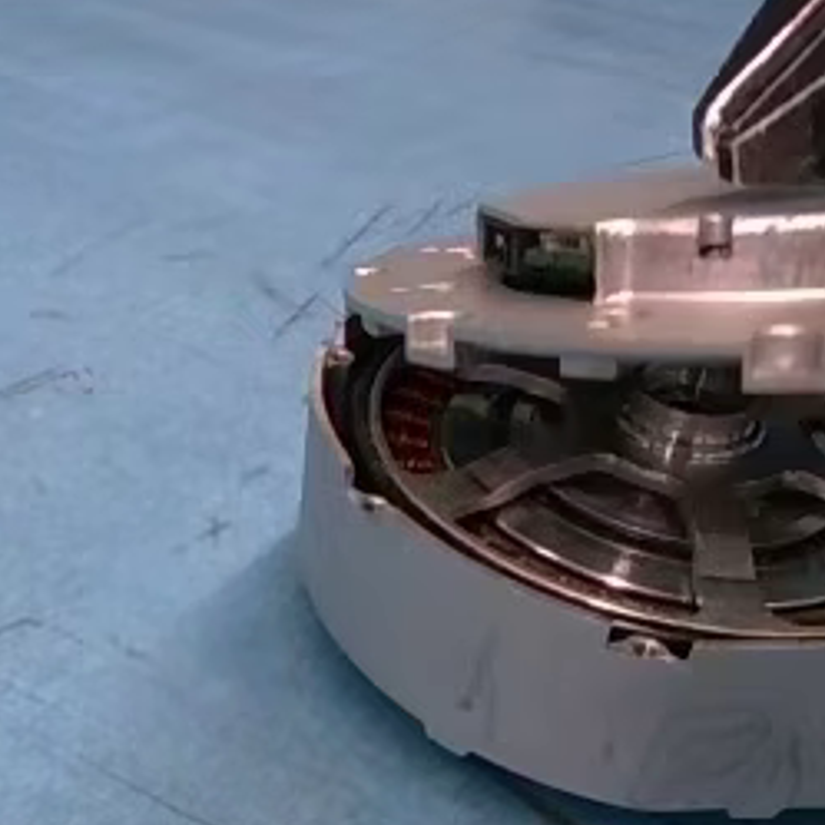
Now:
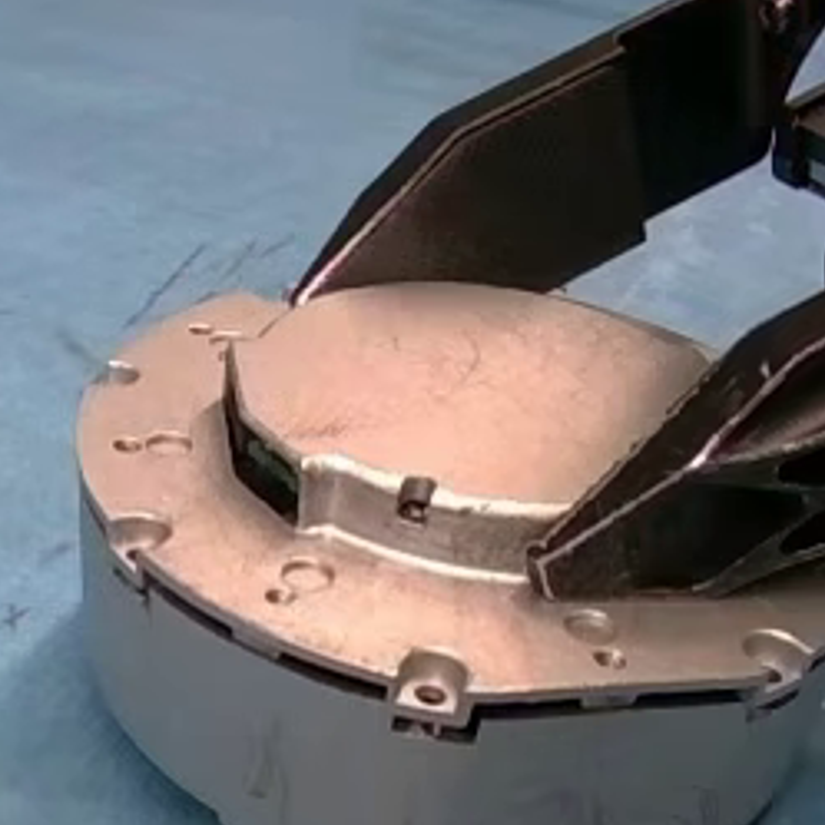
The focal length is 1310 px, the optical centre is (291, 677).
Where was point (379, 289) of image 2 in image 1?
moved
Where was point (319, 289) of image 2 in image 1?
moved
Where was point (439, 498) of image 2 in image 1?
moved
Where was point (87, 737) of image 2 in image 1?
[288, 638]
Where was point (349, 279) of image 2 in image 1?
moved
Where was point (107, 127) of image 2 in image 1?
[297, 88]
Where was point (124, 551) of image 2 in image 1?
moved
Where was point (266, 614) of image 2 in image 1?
moved
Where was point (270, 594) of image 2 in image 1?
moved
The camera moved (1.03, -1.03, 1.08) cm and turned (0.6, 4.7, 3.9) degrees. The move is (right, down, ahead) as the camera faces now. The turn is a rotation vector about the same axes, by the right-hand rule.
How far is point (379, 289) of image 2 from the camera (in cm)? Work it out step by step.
Match in image 1: it moved, so can't triangulate
Depth ≈ 16.6 cm
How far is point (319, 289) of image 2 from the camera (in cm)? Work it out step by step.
Match in image 1: it moved, so can't triangulate
Depth ≈ 16.7 cm
